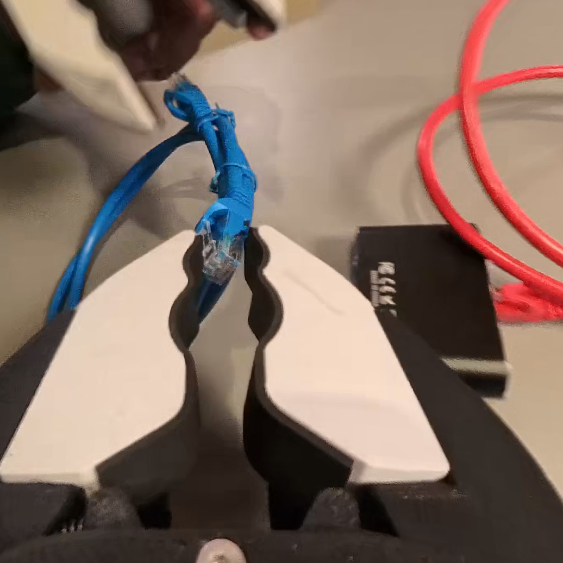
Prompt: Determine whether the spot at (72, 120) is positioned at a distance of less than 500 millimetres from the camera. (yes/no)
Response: yes

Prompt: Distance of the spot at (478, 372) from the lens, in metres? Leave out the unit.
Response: 0.165

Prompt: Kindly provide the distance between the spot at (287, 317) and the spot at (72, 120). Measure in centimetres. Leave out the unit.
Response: 31.7

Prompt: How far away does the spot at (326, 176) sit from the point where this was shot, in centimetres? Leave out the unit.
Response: 25.4

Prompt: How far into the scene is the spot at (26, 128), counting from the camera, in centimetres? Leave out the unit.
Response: 32.9

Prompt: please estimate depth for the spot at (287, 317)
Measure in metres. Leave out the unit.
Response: 0.094

